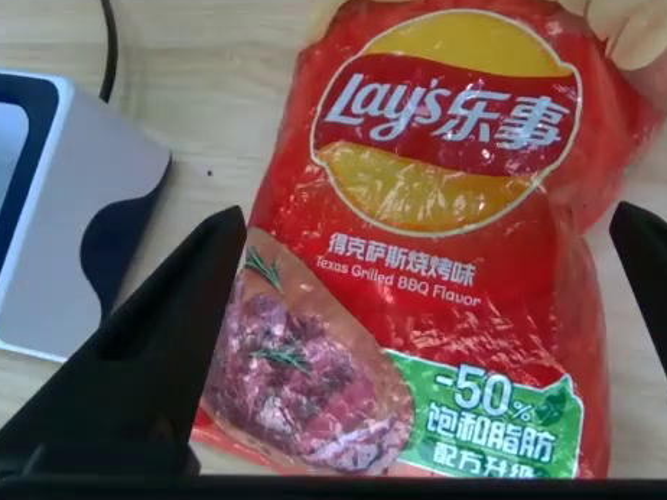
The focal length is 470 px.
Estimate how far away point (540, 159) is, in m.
0.140
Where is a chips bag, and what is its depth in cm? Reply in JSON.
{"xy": [442, 269], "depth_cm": 14.1}
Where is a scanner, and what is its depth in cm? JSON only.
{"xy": [23, 226], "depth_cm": 17.5}
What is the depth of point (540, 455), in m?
0.137
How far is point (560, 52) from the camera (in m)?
0.151
